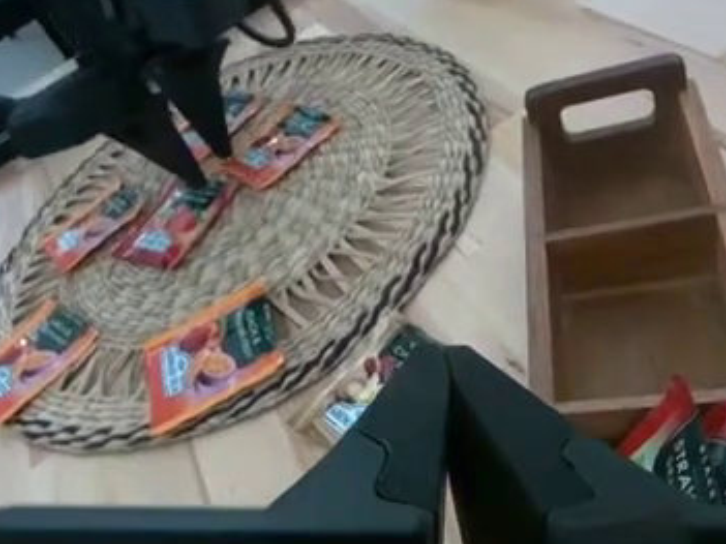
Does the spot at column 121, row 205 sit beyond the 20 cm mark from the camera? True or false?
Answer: True
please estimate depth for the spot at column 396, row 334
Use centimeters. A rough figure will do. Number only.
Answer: 32
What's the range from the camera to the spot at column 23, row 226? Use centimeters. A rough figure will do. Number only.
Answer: 55
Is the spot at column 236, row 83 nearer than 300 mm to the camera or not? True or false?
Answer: False
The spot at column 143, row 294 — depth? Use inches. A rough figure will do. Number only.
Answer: 16
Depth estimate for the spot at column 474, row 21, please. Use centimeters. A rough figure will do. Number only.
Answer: 49
